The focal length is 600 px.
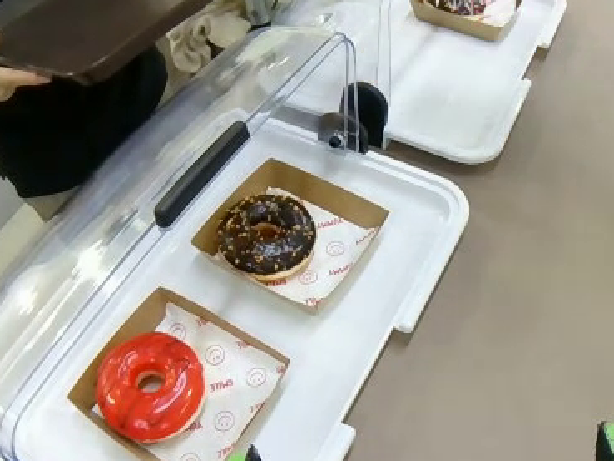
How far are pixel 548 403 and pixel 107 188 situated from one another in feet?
1.50

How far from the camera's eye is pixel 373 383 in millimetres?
516

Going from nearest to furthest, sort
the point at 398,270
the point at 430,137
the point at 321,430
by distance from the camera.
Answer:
the point at 321,430 → the point at 398,270 → the point at 430,137

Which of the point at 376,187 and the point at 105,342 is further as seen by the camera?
the point at 376,187

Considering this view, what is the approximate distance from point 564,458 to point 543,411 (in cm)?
5.0

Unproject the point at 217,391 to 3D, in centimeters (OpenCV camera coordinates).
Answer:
(-7.6, 13.2, 48.2)

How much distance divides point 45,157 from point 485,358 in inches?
23.45

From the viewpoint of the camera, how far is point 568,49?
972 mm

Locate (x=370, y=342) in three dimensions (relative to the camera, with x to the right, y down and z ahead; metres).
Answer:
(0.057, 0.101, 0.538)

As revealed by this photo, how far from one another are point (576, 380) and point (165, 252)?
1.391ft

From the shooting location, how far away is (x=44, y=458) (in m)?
0.45

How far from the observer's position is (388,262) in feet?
1.97

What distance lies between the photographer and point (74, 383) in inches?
19.41

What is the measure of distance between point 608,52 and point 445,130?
0.49 m

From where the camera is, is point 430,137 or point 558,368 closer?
point 558,368

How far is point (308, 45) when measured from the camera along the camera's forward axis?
1.908 ft

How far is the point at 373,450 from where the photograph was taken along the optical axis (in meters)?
0.47

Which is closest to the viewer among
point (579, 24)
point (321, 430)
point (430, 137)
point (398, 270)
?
point (321, 430)

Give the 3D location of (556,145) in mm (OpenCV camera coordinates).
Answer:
(349, -125, 798)

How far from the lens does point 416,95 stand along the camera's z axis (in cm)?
81.6

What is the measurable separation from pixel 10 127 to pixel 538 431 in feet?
2.29

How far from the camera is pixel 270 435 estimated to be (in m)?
0.47

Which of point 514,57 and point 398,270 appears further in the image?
point 514,57
